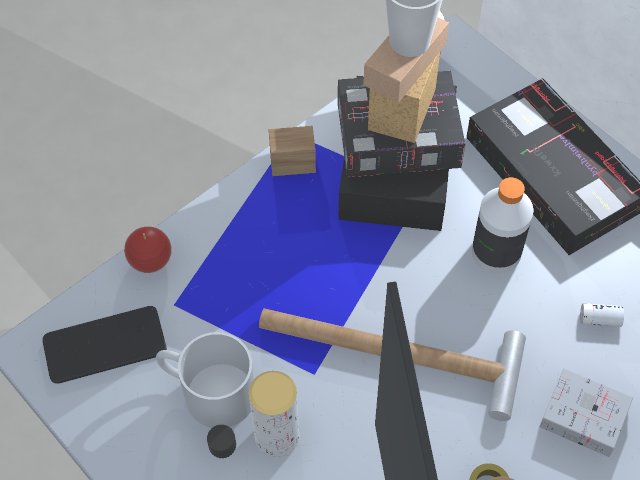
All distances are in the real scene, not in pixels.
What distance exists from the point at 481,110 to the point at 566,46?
0.586 feet

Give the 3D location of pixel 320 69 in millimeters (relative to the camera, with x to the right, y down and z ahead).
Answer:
(1, -401, 2731)

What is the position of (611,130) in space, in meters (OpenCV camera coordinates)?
(0.436, -0.164, 1.737)

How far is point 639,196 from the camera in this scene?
1503mm

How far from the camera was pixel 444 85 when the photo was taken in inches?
59.34

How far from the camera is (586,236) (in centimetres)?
149.5

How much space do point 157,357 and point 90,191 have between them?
124.5 cm

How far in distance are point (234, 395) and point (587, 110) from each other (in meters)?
0.76

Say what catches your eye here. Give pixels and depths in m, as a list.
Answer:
- mug (213,376): 1.422 m
- box (394,152): 1.460 m

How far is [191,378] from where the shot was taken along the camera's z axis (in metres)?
1.41

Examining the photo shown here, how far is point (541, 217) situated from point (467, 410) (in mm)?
291

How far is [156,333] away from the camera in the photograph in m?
1.45

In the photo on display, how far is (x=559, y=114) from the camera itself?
1.57 meters

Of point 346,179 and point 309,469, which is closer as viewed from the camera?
point 309,469

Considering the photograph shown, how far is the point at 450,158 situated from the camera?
1.48 metres

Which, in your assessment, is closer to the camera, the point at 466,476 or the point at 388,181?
the point at 466,476

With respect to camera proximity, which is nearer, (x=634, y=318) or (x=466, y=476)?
(x=466, y=476)

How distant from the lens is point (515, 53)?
1811mm
